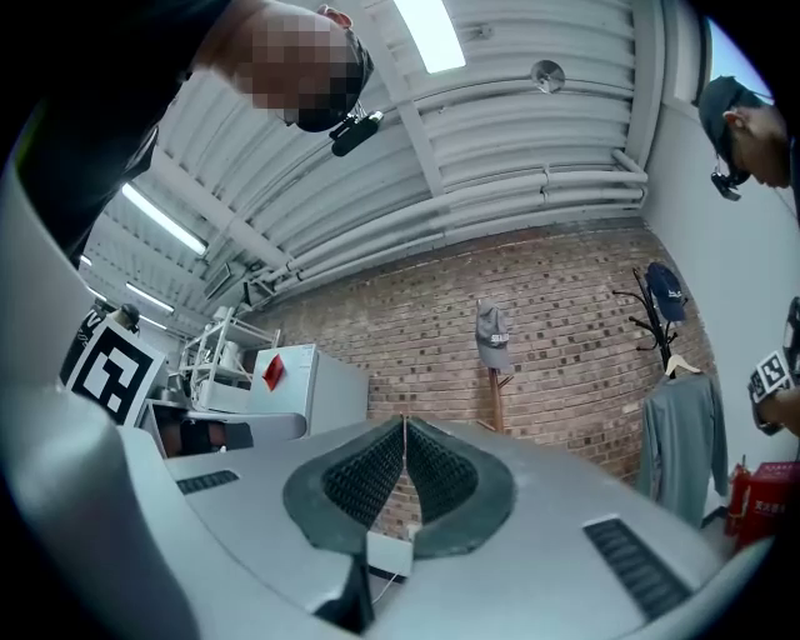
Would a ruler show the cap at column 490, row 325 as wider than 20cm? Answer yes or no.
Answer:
No.
